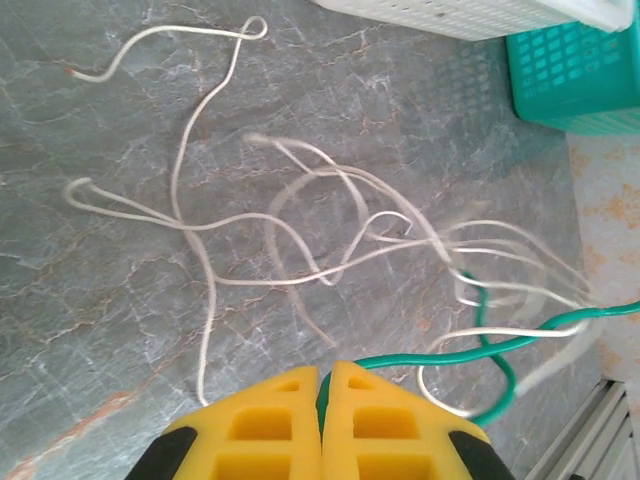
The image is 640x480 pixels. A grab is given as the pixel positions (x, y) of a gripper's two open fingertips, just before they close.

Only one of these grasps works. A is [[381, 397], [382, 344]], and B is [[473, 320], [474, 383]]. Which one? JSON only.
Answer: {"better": "B", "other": "off_balance"}

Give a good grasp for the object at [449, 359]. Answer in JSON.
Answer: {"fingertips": [[468, 333], [469, 373]]}

